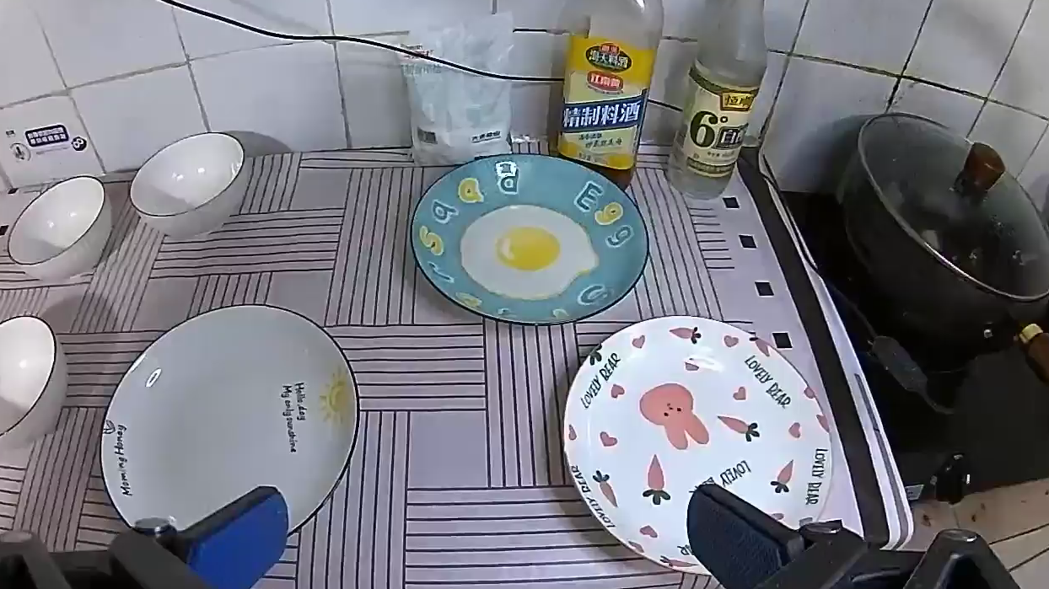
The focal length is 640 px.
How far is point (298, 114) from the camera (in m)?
0.578
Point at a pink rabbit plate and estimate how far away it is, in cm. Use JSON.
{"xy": [680, 404], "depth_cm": 44.5}
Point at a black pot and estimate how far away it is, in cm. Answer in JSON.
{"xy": [947, 232], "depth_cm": 45.6}
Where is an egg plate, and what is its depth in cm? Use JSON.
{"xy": [535, 239], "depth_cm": 52.8}
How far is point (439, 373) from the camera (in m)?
0.461
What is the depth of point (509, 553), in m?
0.396
